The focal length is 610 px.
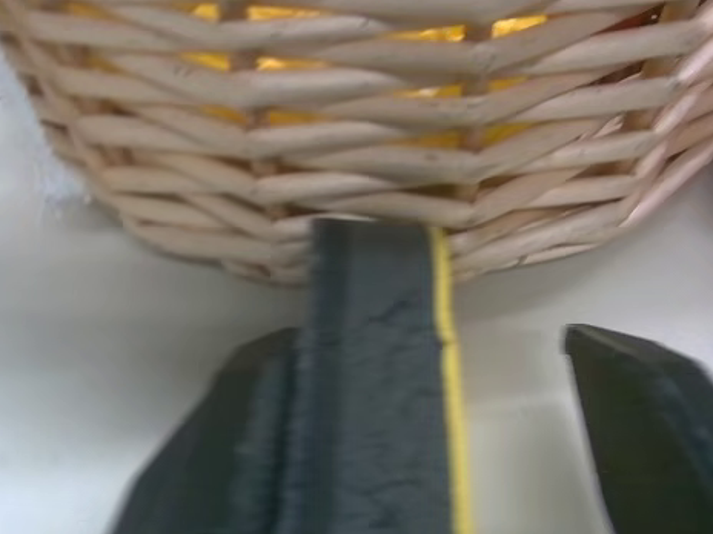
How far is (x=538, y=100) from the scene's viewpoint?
91 millimetres

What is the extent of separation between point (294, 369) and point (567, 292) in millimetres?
78

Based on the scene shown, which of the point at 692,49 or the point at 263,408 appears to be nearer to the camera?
the point at 263,408

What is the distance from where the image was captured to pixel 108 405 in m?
0.122

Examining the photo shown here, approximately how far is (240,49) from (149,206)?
49 millimetres

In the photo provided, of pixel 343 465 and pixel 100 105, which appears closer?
pixel 343 465

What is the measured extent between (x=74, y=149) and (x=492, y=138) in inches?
3.43

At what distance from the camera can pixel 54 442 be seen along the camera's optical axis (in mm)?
118

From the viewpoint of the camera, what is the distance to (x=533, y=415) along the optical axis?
108 millimetres

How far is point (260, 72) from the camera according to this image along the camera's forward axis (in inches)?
3.61

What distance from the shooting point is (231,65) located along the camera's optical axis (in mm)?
92

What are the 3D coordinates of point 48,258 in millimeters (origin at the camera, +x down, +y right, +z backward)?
(-2, -78, -154)

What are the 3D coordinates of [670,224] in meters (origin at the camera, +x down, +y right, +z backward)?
(-0.010, 0.077, -0.148)

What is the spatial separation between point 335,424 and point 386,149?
4.6cm

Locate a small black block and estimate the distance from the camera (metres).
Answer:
[378, 438], 0.068 metres

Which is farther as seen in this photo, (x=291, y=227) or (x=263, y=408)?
(x=291, y=227)

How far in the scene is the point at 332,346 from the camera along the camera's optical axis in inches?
3.00

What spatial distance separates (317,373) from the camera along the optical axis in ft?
0.240
